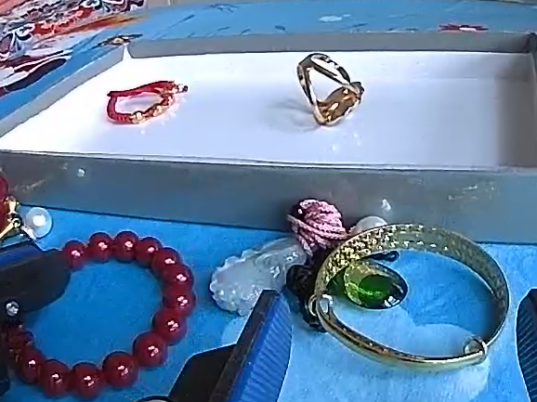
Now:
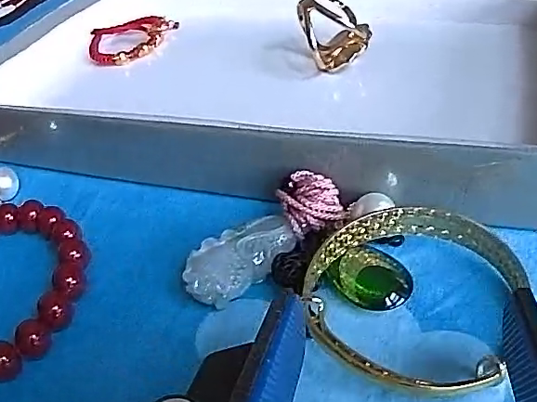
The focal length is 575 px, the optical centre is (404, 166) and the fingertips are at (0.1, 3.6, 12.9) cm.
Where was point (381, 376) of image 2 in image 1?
[384, 355]
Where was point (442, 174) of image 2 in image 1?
[429, 199]
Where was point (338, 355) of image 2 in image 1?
[348, 341]
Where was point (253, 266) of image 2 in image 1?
[270, 278]
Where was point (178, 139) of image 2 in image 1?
[198, 178]
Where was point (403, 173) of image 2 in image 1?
[395, 199]
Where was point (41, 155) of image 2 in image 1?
[69, 198]
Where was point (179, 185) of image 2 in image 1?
[198, 219]
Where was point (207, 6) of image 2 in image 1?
[213, 72]
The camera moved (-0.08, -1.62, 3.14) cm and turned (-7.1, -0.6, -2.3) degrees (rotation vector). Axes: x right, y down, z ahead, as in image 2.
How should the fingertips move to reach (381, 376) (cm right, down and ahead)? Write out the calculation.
In image 1: (384, 355)
Lens distortion: small
With the camera's turn undone = (384, 355) rotated by (7.1, 0.6, 2.3) degrees = (385, 278)
Parallax in y = 278 - 376 = -98 px
Pixels from centre = 278 - 166 = 112 px
Depth = (focal length * move down - pixels from centre * move ahead) / parallax = (575 * (-1.62) - 112 * 3.14) / (-98) = (-931.5 - 351.68) / (-98) = -1283.18 / (-98) = 13.1 cm
Right of the camera ~ -0.5 cm
Down from the camera ~ 5.0 cm
Offset = (right, down, depth) - fingertips = (-0.5, 5.0, 13.1) - (0.1, 3.6, 12.9) = (-0.6, 1.4, 0.2) cm
Would the fingertips close on that exact spot? maybe
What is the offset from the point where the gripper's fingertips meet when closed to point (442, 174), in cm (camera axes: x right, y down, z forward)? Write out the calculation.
In image 1: (429, 199)
Lens distortion: small
With the camera's turn undone = (429, 199) rotated by (7.1, 0.6, 2.3) degrees = (435, 129)
Parallax in y = 129 - 174 = -45 px
Pixels from centre = 129 - 166 = -37 px
Depth = (focal length * move down - pixels from centre * move ahead) / parallax = (575 * (-1.62) - (-37) * 3.14) / (-45) = (-931.5 - (-116.18)) / (-45) = -815.32 / (-45) = 18.1 cm
Right of the camera = (x - centre x) * depth / focal length = (442 - 404) * 18.1 / 575 = 1.2 cm
Down from the camera = (y - centre y) * depth / focal length = (174 - 166) * 18.1 / 575 = 0.3 cm
Offset = (right, down, depth) - fingertips = (1.2, 0.3, 18.1) - (0.1, 3.6, 12.9) = (1.1, -3.3, 5.2) cm
Would the fingertips close on that exact spot? no
